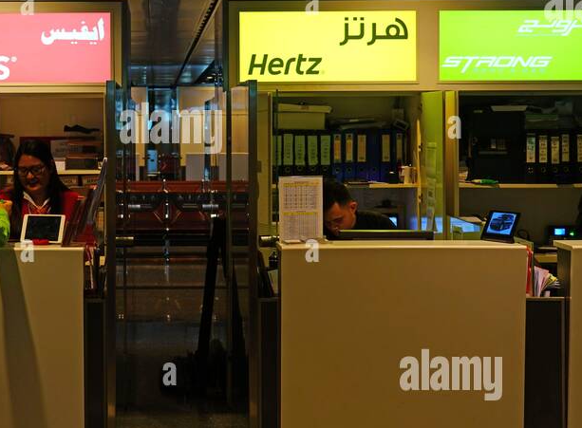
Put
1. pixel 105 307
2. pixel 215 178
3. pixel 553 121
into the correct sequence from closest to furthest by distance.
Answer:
1. pixel 105 307
2. pixel 553 121
3. pixel 215 178

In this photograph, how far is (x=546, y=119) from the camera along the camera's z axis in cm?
673

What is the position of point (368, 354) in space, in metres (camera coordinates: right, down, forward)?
(0.33, 0.61, 4.18)

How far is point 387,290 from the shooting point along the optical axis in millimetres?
4160

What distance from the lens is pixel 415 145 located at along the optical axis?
6.52 meters

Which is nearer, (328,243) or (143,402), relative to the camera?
(328,243)

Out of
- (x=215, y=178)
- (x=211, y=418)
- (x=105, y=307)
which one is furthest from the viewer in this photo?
(x=215, y=178)

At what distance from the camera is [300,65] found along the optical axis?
20.1 ft

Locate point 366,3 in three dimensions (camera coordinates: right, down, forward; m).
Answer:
(0.49, -1.37, 6.14)

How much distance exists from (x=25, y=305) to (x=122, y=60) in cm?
250

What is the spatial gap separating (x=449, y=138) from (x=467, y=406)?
92.2 inches

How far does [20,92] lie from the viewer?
594 centimetres

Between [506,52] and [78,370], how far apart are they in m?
3.63

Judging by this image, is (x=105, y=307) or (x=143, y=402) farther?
(x=143, y=402)

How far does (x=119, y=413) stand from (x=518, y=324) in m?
2.57

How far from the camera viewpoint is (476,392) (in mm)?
4216

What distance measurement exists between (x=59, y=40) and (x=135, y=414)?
7.95ft

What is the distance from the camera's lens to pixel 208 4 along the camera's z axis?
1241 cm

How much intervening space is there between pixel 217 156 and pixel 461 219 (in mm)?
7435

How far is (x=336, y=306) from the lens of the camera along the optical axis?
4151 mm

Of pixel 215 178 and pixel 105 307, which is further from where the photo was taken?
pixel 215 178

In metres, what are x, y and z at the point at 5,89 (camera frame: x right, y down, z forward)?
(-1.87, -0.81, 5.94)

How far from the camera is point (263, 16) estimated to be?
20.0 feet
